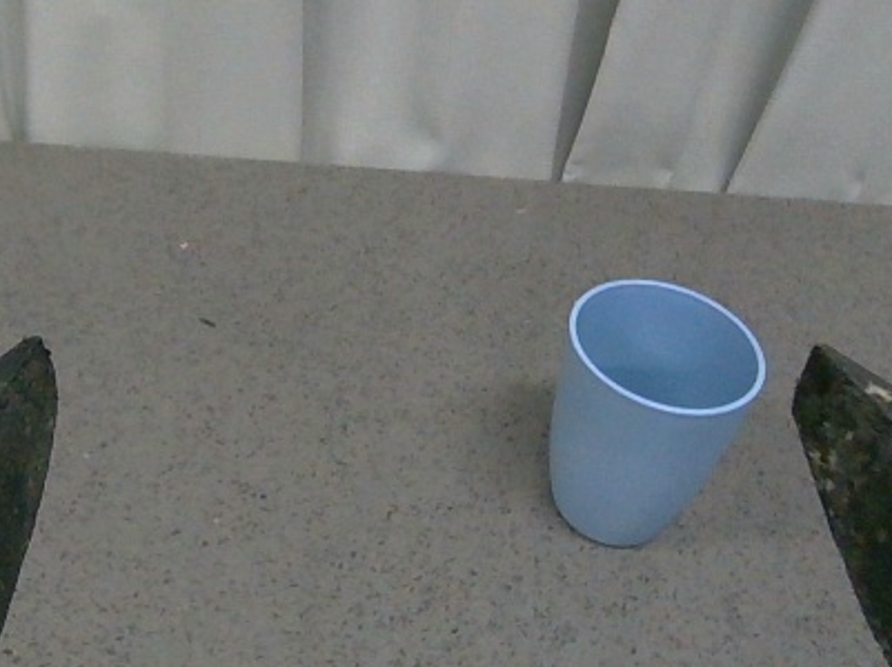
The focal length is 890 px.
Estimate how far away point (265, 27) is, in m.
0.610
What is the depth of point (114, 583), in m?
0.375
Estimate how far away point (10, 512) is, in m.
0.087
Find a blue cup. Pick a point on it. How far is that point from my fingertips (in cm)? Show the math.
Where the fingertips would meet: pixel (414, 396), depth ≈ 10.2 cm
Blue cup: pixel (661, 379), depth ≈ 41.5 cm
Ahead = object depth - fingertip depth = 41.5 - 10.2 = 31.3 cm
Right of the fingertips ≈ 14.3 cm
Down from the fingertips ≈ 5.8 cm
Total distance = √(ahead² + right² + down²) = √(31.3² + 14.3² + 5.8²) = 34.9 cm
